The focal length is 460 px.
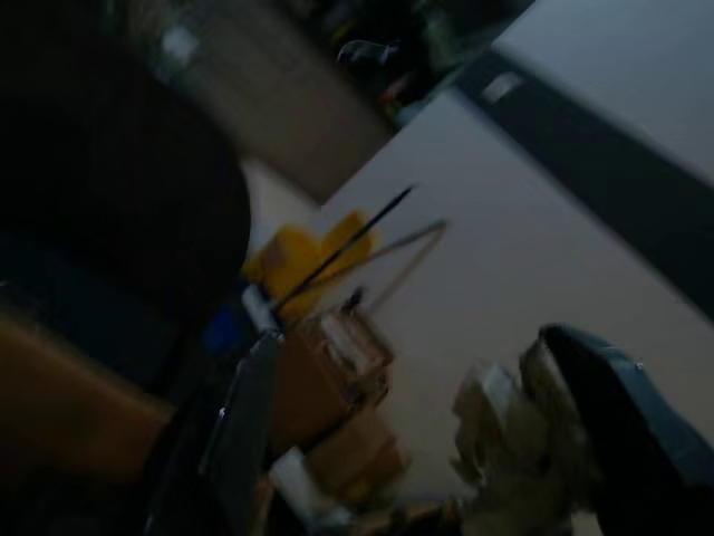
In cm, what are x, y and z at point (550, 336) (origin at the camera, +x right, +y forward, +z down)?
(4.6, 11.2, 1.7)

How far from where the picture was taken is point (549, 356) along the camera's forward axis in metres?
0.122

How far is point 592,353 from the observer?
9.2 cm

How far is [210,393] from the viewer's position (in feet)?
0.275

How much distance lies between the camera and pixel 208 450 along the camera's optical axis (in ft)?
0.236

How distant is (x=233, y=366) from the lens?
3.58 inches

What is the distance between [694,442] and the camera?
0.072m

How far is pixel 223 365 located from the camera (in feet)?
0.300

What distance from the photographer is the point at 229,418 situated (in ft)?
0.259

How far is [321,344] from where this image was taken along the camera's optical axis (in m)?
1.141
